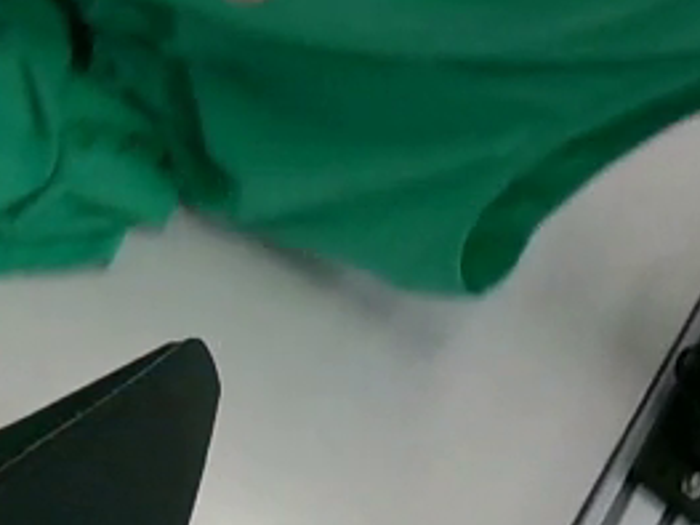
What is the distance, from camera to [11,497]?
0.328 ft

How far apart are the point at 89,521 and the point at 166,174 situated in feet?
1.634

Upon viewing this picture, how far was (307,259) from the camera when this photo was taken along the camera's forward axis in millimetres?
617

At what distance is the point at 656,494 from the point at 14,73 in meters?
0.419

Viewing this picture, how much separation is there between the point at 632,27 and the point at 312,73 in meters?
0.167

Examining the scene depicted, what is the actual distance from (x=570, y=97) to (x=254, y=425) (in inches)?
9.84

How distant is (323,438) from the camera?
566 millimetres

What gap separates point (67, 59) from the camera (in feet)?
1.899

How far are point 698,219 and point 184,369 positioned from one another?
64.1 cm

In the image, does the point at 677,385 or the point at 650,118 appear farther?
the point at 677,385

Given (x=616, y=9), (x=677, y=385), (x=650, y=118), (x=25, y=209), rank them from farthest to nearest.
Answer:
(x=677, y=385) → (x=25, y=209) → (x=650, y=118) → (x=616, y=9)

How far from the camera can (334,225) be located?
547 mm

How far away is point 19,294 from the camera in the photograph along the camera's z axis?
1.839ft

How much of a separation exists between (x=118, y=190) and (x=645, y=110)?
292mm

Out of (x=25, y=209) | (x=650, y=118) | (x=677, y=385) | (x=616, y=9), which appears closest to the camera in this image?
(x=616, y=9)

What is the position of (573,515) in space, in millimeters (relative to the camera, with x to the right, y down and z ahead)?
(127, 143, 583)

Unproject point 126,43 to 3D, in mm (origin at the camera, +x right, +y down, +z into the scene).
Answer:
(-118, -118, 588)

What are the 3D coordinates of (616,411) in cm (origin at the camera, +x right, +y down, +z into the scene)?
(16.3, 9.1, 62.5)

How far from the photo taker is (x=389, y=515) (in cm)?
55.5

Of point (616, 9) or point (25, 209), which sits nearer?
point (616, 9)

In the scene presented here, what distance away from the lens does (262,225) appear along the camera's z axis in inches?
23.14

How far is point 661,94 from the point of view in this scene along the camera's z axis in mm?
396
